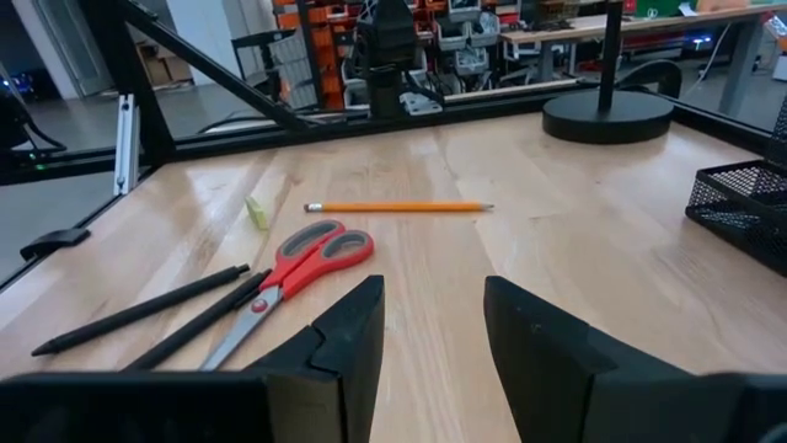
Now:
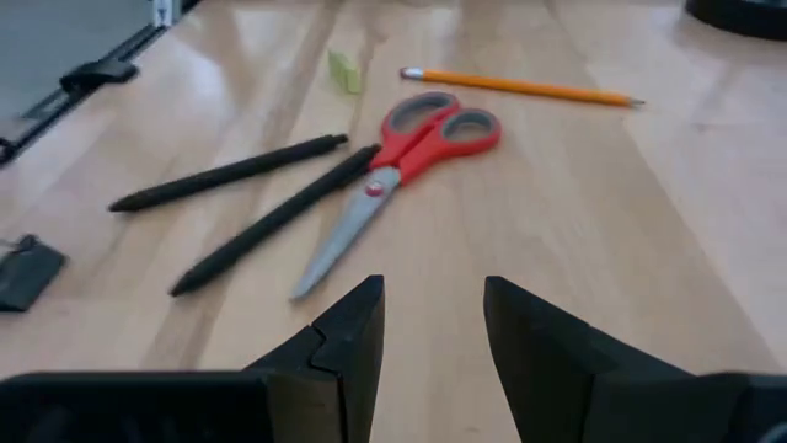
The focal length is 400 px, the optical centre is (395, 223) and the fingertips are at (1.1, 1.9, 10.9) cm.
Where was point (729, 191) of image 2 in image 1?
[547, 269]
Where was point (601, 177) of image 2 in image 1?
[448, 271]
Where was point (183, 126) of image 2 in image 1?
[118, 274]
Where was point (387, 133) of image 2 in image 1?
[280, 259]
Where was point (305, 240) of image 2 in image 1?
[195, 357]
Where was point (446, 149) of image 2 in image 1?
[324, 265]
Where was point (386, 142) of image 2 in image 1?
[277, 266]
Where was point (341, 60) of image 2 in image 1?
[251, 205]
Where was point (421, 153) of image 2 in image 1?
[302, 271]
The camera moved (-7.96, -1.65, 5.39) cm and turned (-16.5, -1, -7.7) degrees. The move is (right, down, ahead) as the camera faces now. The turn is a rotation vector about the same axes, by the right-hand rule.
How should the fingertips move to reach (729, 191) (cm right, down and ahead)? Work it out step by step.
In image 1: (547, 269)
Lens distortion: small
Without the rotation = (547, 269) rotated by (16.5, 1, 7.7) degrees = (555, 174)
Disparity in x = 555 − 729 = -174 px
Pixels from centre = 555 − 395 = 160 px
Depth = (focal length × move right − pixels from centre × move ahead) ÷ disparity = (400 × (-7.96) − 160 × 5.39) ÷ (-174) = (-3184 − 862.4) ÷ (-174) = -4046.4 ÷ (-174) = 23.3 cm
Right of the camera ≈ 19.8 cm
Down from the camera ≈ -1.9 cm
Offset = (right, down, depth) − fingertips = (19.8, -1.9, 23.3) − (1.1, 1.9, 10.9) = (18.7, -3.8, 12.4) cm
Between the fingers? no
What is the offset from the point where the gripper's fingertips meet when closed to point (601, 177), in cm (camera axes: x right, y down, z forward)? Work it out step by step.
In image 1: (448, 271)
Lens distortion: small
Without the rotation = (448, 271) rotated by (16.5, 1, 7.7) degrees = (456, 163)
Disparity in x = 456 − 601 = -145 px
Pixels from centre = 456 − 395 = 61 px
Depth = (focal length × move right − pixels from centre × move ahead) ÷ disparity = (400 × (-7.96) − 61 × 5.39) ÷ (-145) = (-3184 − 328.79) ÷ (-145) = -3512.79 ÷ (-145) = 24.2 cm
Right of the camera = (x − centre x) × depth ÷ focal length = (601 − 395) × 24.2 ÷ 400 = 12.5 cm
Down from the camera = (y − centre y) × depth ÷ focal length = (177 − 223) × 24.2 ÷ 400 = -2.8 cm
Offset = (right, down, depth) − fingertips = (12.5, -2.8, 24.2) − (1.1, 1.9, 10.9) = (11.4, -4.7, 13.3) cm
Between the fingers? no
